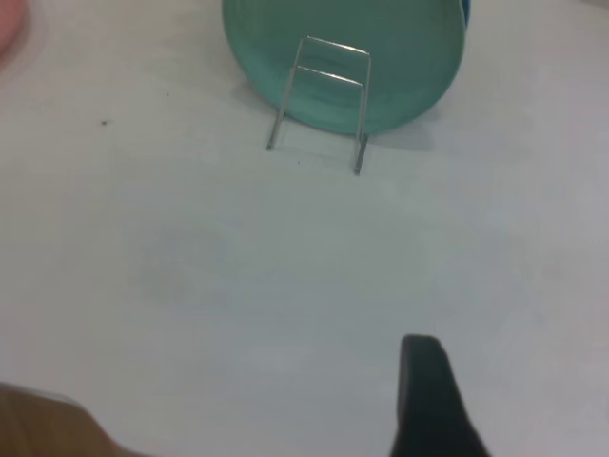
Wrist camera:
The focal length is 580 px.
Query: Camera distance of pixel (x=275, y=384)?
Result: The camera is 42.6 centimeters from pixel (x=275, y=384).
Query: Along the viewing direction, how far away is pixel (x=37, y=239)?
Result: Close to 46.9 centimeters.
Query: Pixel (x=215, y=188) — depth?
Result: 50.9 centimeters from the camera.
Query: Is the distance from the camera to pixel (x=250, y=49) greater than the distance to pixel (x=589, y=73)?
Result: no
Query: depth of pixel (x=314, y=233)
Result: It's roughly 49.4 centimeters from the lens.
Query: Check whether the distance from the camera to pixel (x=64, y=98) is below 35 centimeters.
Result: no
